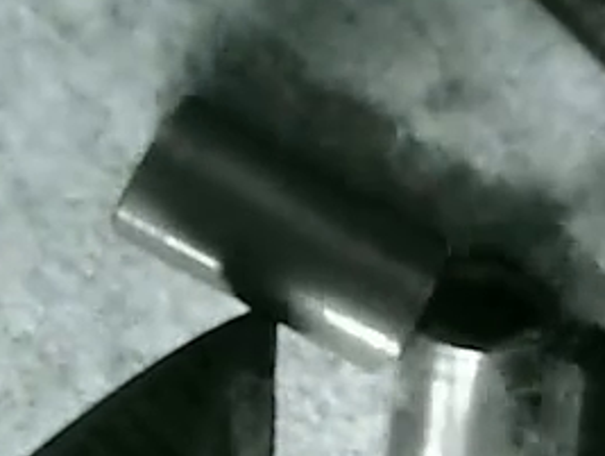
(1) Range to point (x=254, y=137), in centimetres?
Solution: Approximately 11.7 cm.
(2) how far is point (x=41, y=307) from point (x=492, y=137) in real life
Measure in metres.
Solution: Roughly 0.067 m.
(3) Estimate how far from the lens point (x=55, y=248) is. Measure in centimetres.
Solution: Looks like 13.7 cm.
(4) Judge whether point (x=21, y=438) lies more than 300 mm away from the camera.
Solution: No.
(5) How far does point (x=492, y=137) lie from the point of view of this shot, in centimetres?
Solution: It's about 11.5 cm away.
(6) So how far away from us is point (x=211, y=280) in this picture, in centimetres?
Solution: It's roughly 11.7 cm from the lens.
